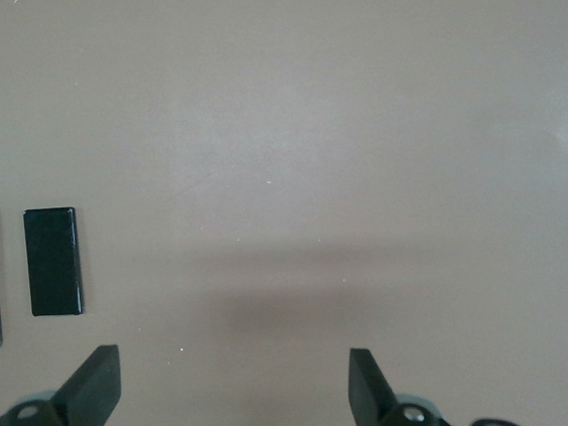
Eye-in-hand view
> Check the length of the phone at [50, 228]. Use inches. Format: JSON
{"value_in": 6}
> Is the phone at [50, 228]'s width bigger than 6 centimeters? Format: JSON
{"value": true}
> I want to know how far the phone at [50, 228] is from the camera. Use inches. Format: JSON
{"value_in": 22}
